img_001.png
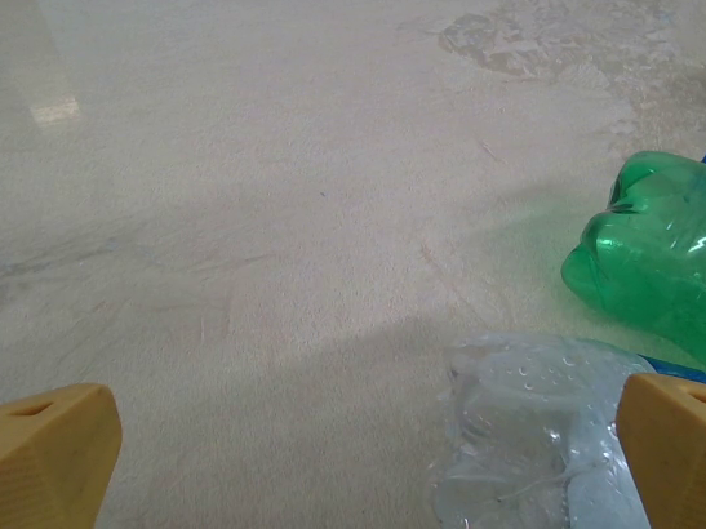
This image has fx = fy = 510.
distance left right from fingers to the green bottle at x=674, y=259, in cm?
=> 9.6 right
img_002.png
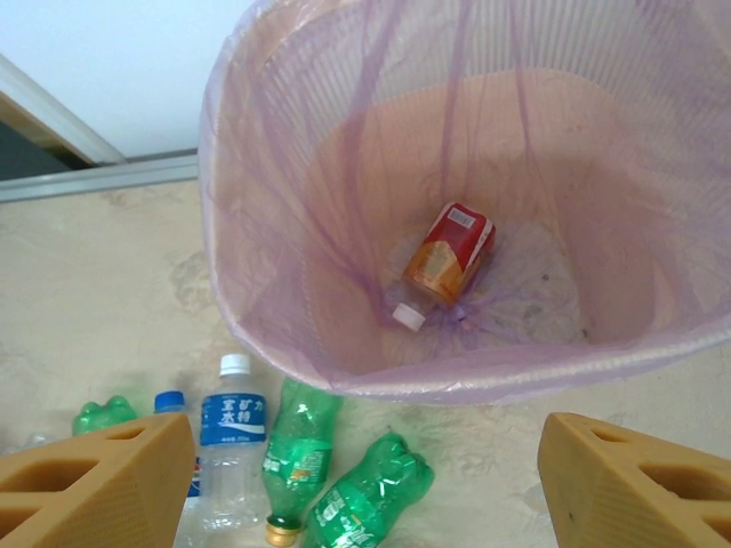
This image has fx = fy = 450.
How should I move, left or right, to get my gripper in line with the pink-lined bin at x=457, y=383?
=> right
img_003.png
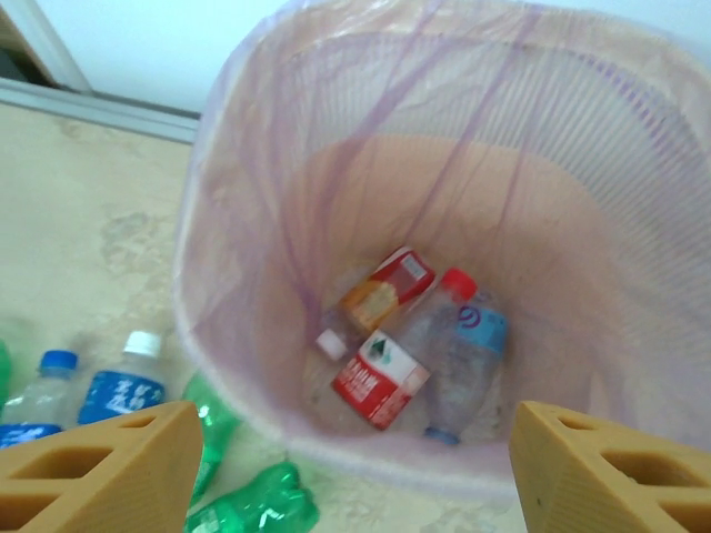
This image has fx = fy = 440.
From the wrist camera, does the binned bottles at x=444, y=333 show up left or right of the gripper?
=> right
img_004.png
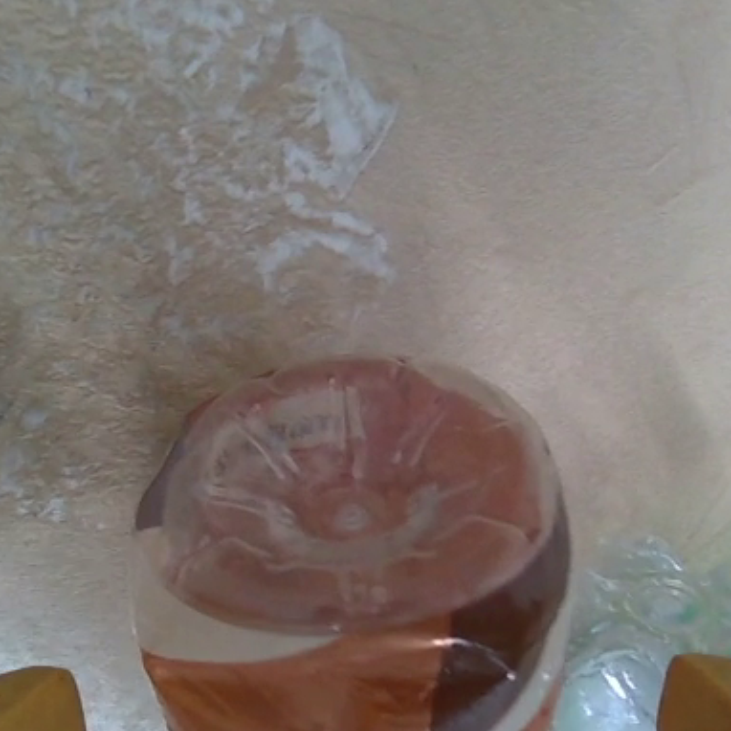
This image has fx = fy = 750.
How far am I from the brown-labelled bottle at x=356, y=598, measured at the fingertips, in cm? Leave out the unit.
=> 1.9
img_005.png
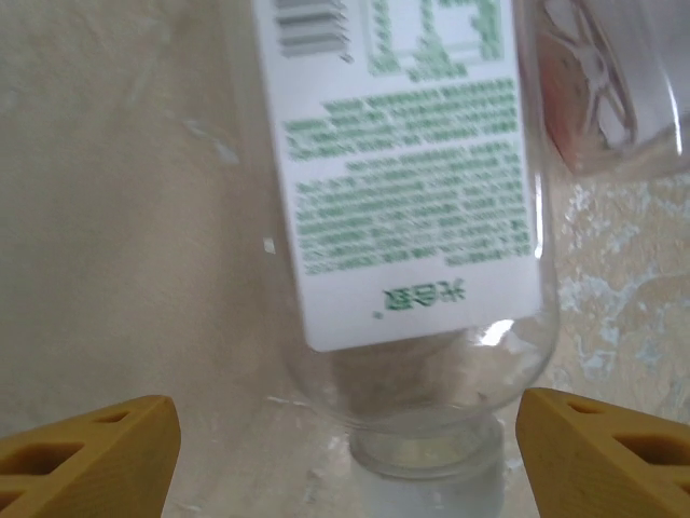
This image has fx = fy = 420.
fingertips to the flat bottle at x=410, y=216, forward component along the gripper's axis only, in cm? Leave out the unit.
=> 1.5
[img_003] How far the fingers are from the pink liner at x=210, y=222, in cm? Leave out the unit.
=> 12.1
